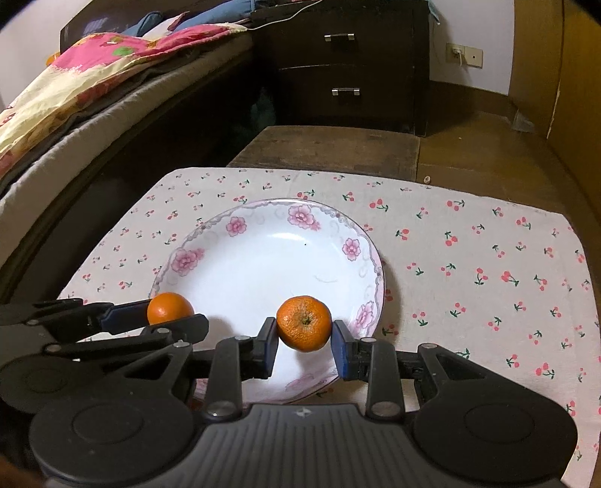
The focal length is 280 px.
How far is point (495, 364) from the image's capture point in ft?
0.528

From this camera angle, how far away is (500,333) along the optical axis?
0.174 m

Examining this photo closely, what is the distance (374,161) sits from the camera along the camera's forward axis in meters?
0.358

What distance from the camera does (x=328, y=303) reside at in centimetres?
21.4

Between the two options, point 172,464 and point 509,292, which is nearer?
point 172,464

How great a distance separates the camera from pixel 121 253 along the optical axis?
303 mm

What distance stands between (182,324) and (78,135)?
38.5cm

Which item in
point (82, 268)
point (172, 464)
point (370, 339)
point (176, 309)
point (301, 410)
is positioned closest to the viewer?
point (172, 464)

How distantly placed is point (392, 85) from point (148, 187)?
2.575ft

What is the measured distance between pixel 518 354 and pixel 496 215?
0.149 m

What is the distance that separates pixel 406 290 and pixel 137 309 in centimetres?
20.6

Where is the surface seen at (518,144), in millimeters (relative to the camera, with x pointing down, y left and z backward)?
(-467, -862, -800)

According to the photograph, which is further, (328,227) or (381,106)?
(381,106)

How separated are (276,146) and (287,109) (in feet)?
2.026

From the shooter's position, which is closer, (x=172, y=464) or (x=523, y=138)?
(x=172, y=464)

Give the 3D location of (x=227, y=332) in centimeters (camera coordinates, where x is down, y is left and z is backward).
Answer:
(5.7, 6.0, -21.3)

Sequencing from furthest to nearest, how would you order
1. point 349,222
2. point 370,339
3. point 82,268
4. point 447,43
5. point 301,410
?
point 447,43
point 82,268
point 349,222
point 370,339
point 301,410

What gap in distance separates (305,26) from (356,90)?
28.5 cm

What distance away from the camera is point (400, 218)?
0.871 ft

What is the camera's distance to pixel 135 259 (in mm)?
292

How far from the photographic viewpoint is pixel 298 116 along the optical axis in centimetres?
93.3

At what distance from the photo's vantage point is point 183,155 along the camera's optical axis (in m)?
0.561

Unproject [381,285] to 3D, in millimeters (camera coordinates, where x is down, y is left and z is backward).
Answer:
(16, -53, -184)
